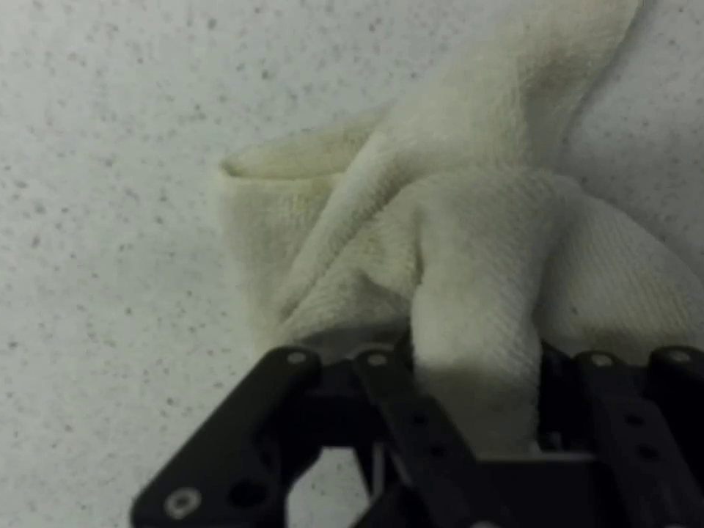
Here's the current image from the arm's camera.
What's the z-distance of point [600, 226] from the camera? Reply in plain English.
I'd estimate 5.6 inches.
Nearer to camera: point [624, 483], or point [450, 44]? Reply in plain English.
That's point [624, 483].
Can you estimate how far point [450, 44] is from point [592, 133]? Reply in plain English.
Straight line: 2.0 inches.
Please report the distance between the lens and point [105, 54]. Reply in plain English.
Its depth is about 5.9 inches.
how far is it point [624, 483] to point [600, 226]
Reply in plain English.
Just about 3.1 inches.
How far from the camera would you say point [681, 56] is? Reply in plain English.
That's 6.0 inches.
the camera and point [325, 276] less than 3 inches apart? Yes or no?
No
